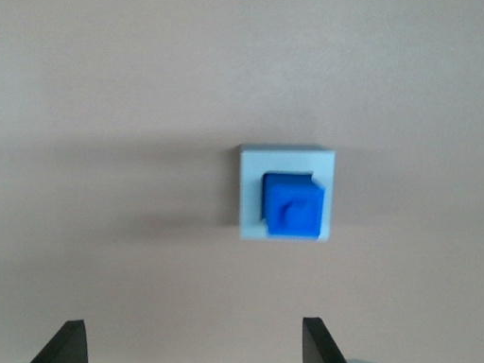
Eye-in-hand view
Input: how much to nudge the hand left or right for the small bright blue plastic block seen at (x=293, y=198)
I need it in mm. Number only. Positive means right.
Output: 70
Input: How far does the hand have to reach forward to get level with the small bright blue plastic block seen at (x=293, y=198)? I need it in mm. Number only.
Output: 159
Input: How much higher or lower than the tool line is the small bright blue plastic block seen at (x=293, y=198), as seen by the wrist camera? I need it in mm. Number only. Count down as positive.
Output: -26
